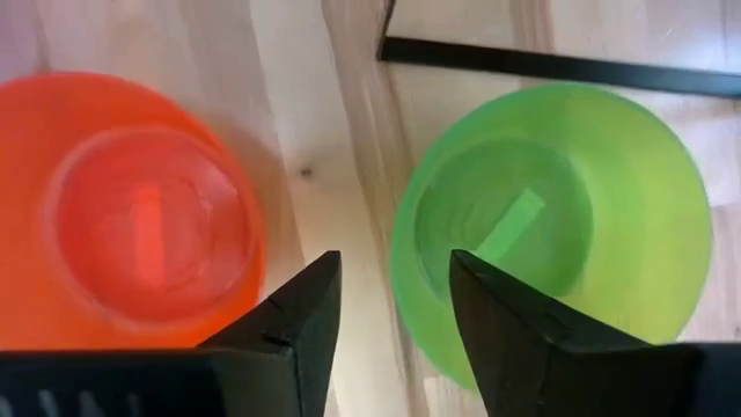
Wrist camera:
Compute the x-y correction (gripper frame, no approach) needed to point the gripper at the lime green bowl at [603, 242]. You'd move 10.3 centimeters right and 2.3 centimeters down.
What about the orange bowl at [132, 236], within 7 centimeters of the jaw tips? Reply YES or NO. NO
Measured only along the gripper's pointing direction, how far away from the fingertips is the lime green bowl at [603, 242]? Estimated 6.6 centimeters.
